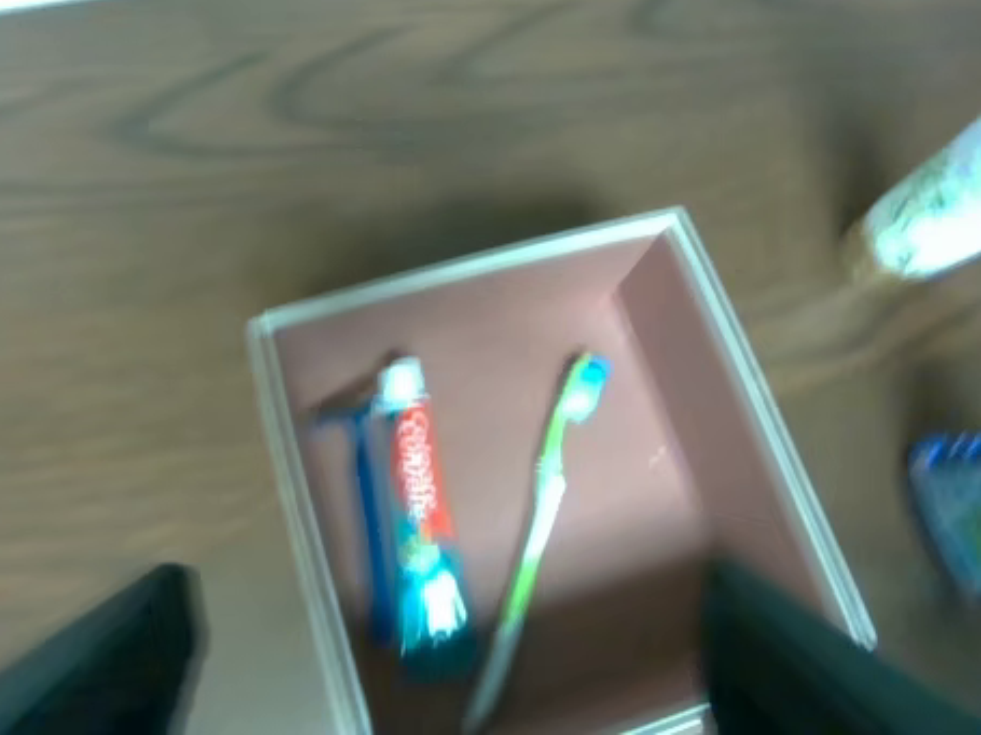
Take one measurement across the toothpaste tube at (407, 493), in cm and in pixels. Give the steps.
Actual size ≈ 14.9 cm
Endpoints: (383, 370), (444, 677)
Size in the image = √((444 - 383)² + (677 - 370)²) = 313 px
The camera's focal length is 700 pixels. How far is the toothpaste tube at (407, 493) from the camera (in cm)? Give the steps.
Depth = focal length × actual size / size in the image = 700 × 14.9 / 313 = 33.3 cm
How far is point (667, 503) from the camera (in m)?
0.361
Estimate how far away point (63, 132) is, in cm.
40.8
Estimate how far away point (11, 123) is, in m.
0.408
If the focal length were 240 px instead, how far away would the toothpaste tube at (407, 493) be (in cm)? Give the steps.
Depth = focal length × actual size / size in the image = 240 × 14.9 / 313 = 11.4 cm
